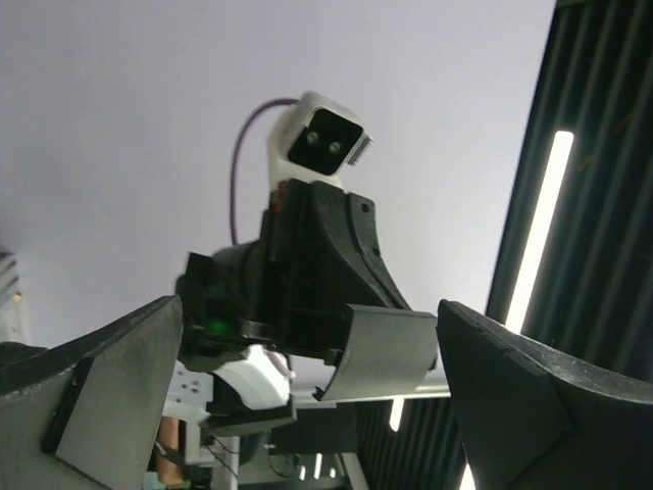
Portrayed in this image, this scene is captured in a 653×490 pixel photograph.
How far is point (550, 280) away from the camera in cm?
235.8

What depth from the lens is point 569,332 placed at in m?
2.240

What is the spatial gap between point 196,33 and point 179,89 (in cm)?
8.9

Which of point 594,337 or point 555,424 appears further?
point 594,337

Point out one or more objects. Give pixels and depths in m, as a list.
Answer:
- thin curved grey cover [383, 352]: 0.177 m

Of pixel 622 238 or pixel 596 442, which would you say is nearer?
pixel 596 442

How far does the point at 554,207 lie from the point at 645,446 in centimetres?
254.0

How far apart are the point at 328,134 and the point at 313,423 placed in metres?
0.911

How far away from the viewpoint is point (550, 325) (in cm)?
236.3

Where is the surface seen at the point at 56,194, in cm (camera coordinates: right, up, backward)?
(-44.2, 8.3, -70.6)

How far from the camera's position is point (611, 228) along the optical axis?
2.017 m

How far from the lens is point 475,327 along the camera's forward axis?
0.108m

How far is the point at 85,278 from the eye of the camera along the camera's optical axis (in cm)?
76.4

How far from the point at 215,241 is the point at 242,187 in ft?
0.363

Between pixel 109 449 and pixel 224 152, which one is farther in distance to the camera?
pixel 224 152

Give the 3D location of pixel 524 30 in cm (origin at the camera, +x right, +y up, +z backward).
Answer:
(35.9, 38.9, -80.3)

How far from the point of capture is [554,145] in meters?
2.296

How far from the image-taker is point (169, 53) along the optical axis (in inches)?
26.69
